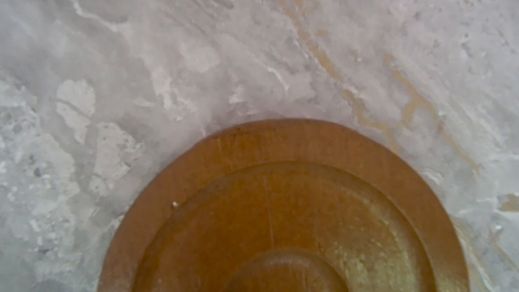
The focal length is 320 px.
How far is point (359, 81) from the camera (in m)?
0.098
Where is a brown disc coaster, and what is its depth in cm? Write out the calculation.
Pixel: (289, 223)
Endpoints: (100, 280), (467, 280)
Size in pixels = 467 - 100 = 367 px
Actual size ~ 11.1 cm
Distance from the camera = focal length * actual size / size in pixels = 320 * 11.1 / 367 = 9.7 cm
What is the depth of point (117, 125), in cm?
9.4
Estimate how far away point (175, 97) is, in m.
0.095
